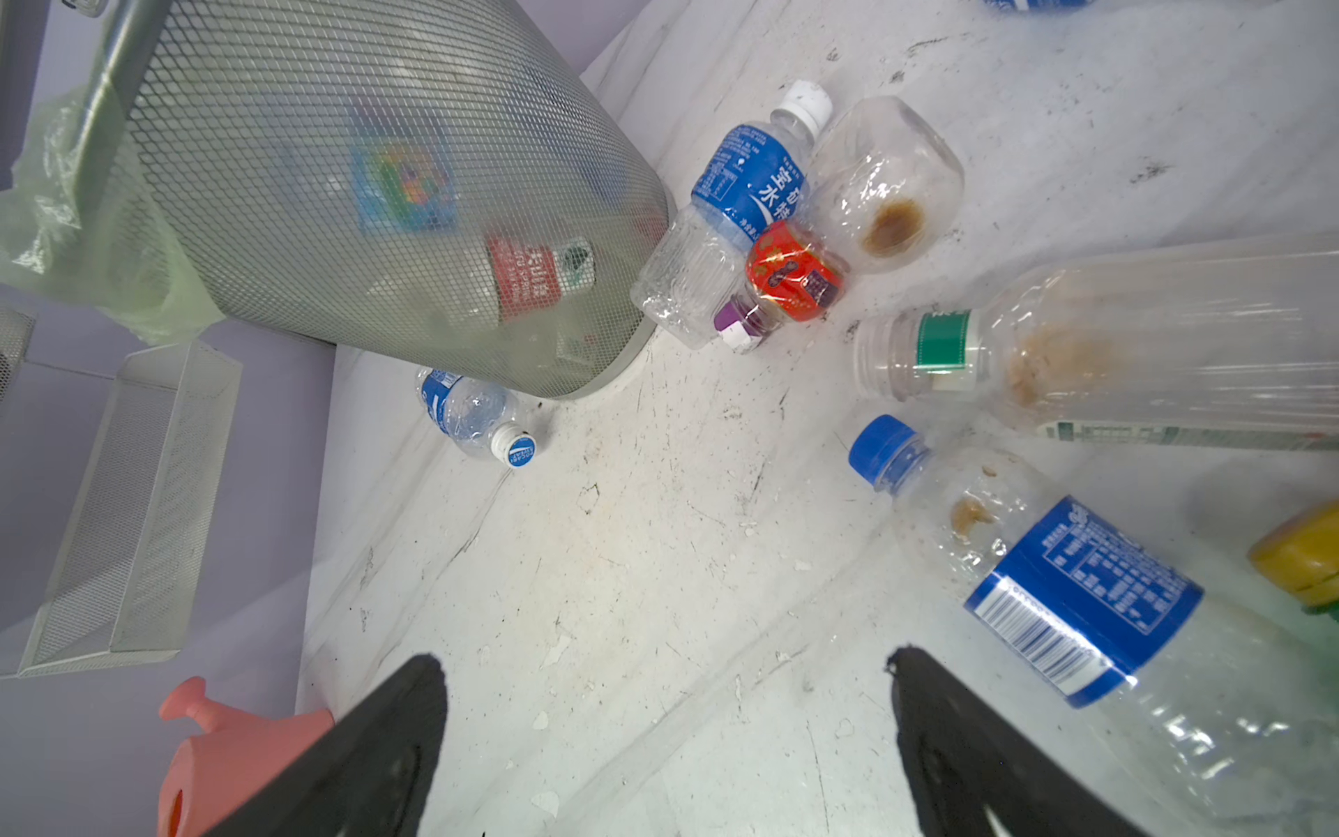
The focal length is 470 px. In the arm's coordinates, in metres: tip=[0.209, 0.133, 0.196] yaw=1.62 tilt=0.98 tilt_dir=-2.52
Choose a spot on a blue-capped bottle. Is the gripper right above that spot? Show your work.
Blue-capped bottle: pixel (471, 408)
Spot straight below the gripper: (894, 607)
Error right in the image ≈ -0.302 m
Error up in the image ≈ 0.140 m
Image right, in the arm's axes = (cos(yaw), sin(yaw)) = (cos(1.62), sin(1.62)) = (-0.049, 0.999)
Image up, in the arm's axes = (-sin(yaw), cos(yaw)) = (-0.999, -0.049)
Move = error right × image right + error up × image up = -0.302 × (-0.049, 0.999) + 0.140 × (-0.999, -0.049) = (-0.125, -0.309) m
New position = tip + move = (0.209, 0.133) + (-0.125, -0.309) = (0.084, -0.176) m
Distance to move = √((-0.125)² + (-0.309)²) = 0.333 m
Lined up (within 0.02 m)? 0.333 ≥ 0.02, so no
